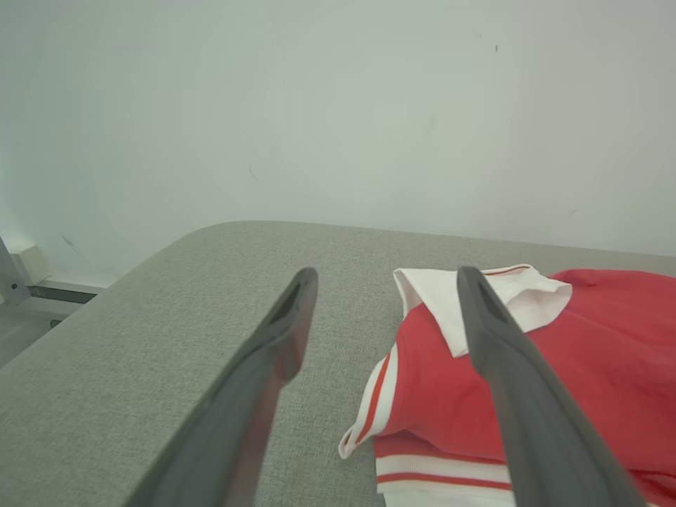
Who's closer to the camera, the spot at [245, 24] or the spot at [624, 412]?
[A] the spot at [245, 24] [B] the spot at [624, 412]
B
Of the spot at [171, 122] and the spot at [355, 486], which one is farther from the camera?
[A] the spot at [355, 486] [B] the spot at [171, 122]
B
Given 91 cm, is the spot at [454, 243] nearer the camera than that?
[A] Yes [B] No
A
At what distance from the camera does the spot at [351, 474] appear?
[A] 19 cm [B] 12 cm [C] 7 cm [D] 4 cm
A
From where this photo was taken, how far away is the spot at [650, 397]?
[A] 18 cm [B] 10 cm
A
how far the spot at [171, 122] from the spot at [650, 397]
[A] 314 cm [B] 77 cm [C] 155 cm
B
